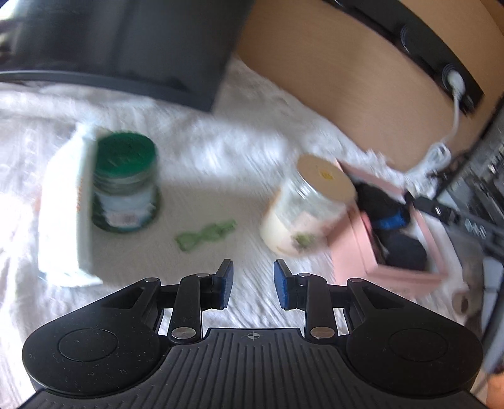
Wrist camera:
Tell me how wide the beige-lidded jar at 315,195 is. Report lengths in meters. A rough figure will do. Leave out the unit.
0.07

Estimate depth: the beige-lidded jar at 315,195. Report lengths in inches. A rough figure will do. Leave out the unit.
8

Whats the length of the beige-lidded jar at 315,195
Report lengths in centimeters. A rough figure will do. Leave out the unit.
12

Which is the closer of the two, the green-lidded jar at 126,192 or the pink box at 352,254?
green-lidded jar

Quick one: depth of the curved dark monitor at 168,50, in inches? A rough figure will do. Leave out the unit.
9

